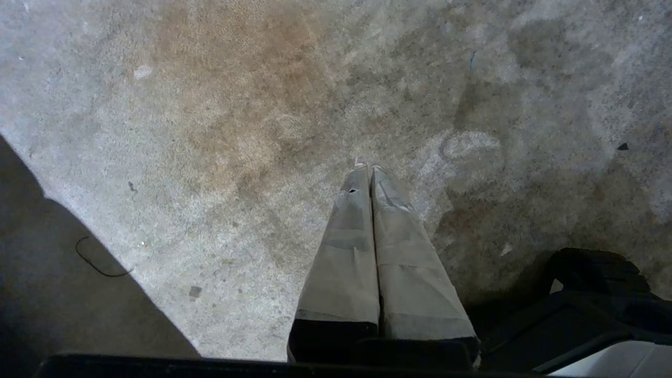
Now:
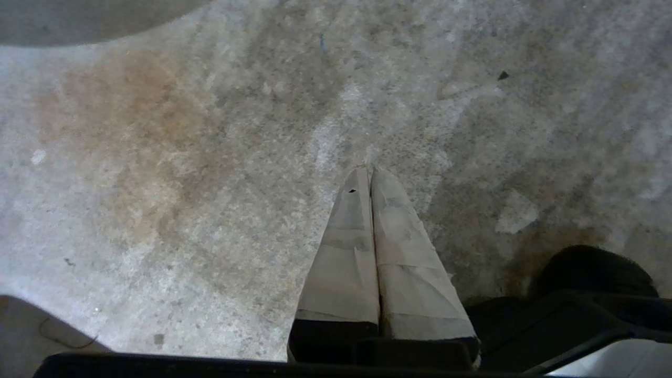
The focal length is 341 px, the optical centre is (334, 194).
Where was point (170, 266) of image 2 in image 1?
[235, 224]
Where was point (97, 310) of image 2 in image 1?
[143, 244]
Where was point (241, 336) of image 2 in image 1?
[280, 313]
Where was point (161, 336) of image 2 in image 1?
[199, 289]
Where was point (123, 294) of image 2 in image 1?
[175, 236]
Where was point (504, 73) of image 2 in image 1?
[624, 145]
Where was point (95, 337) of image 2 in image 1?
[130, 270]
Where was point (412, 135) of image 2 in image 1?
[520, 174]
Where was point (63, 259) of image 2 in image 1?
[127, 182]
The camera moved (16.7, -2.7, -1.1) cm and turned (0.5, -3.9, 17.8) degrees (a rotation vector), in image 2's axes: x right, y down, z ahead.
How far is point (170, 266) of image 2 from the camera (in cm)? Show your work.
In image 1: (235, 224)
Lens distortion: small
Corrected for the turn = (235, 224) rotated by (-0.5, 3.9, -17.8) degrees = (273, 251)
Shift in x = 273 - 170 = 103 px
Pixels from centre = 273 - 334 = -61 px
Depth = (focal length * move right - pixels from centre * move ahead) / shift = (341 * 16.7 - (-61) * (-1.1)) / 103 = (5694.7 - 67.1) / 103 = 5627.6 / 103 = 54.6 cm
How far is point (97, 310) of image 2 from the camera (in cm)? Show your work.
In image 1: (143, 244)
Lens distortion: small
Corrected for the turn = (143, 244) rotated by (-0.5, 3.9, -17.8) degrees = (195, 296)
Shift in x = 195 - 97 = 98 px
Pixels from centre = 195 - 334 = -139 px
Depth = (focal length * move right - pixels from centre * move ahead) / shift = (341 * 16.7 - (-139) * (-1.1)) / 98 = (5694.7 - 152.9) / 98 = 5541.8 / 98 = 56.5 cm
